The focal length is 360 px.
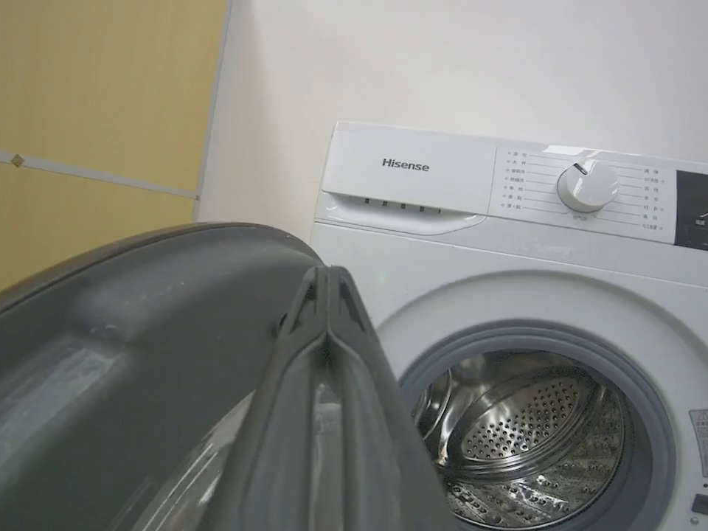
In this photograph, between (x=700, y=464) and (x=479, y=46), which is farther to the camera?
(x=479, y=46)

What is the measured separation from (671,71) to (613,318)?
0.88 meters

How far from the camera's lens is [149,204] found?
883 mm

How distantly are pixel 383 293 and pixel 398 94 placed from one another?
2.513 feet

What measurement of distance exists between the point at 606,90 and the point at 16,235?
1.36m

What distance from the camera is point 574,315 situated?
1.399ft

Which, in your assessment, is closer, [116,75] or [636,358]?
[636,358]

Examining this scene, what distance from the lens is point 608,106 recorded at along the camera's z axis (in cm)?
93.1

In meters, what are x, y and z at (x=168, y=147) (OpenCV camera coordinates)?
(-0.483, -0.306, 0.899)

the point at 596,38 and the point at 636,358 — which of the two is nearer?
the point at 636,358

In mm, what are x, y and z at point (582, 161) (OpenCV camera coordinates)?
(255, -116, 408)

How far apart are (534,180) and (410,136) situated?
0.505 feet

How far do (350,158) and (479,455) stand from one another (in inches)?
26.99

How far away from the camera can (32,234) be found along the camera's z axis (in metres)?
0.62

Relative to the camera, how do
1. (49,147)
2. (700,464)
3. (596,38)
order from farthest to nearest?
(596,38)
(49,147)
(700,464)

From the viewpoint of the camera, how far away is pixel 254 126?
1.04 metres

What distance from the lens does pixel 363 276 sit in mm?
445

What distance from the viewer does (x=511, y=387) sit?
77.5 cm

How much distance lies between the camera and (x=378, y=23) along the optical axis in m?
1.00

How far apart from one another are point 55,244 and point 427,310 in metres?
0.72

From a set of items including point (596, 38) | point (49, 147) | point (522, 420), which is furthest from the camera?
point (596, 38)

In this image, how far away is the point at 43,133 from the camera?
594mm

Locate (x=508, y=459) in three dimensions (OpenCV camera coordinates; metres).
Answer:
(0.317, 0.401, 0.760)
